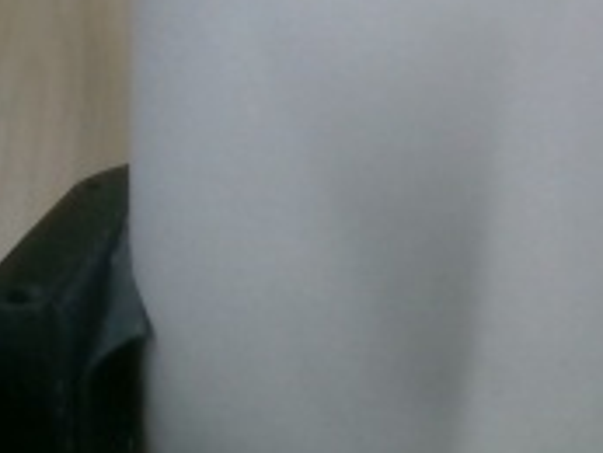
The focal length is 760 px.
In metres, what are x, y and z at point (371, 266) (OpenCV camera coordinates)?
(0.005, 0.003, 0.055)

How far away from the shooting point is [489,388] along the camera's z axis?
0.056 metres

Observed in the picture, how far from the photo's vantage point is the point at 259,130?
0.178ft

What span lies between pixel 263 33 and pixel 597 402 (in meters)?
0.038

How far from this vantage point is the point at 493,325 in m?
0.055

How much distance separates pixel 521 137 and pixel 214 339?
29 millimetres

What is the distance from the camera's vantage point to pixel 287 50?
0.167 feet

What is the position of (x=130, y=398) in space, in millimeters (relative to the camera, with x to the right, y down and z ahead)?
(-16, 16, 76)

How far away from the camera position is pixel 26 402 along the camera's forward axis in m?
0.066

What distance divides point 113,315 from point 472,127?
1.49 inches

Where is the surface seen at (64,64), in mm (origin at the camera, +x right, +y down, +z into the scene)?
(-67, -46, 215)

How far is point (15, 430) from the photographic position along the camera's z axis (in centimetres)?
6.7

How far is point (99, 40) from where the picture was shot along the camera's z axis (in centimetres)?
21.9

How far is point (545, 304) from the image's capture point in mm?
55

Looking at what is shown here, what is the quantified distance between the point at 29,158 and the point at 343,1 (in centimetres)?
17.1

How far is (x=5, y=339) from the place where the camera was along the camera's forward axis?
0.064 meters

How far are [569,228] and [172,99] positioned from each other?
0.031 m

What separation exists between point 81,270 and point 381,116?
0.033 meters
